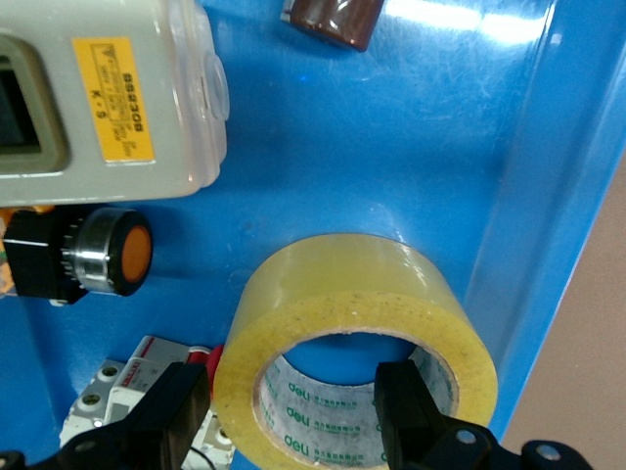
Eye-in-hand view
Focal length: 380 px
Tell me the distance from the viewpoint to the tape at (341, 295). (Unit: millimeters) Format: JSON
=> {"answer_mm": 128}
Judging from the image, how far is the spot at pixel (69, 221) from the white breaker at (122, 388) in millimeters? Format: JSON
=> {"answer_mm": 74}
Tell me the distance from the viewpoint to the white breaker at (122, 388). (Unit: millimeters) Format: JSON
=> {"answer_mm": 163}
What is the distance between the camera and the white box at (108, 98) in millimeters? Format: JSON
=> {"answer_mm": 97}
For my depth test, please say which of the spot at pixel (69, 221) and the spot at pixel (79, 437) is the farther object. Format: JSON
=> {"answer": "spot at pixel (69, 221)"}
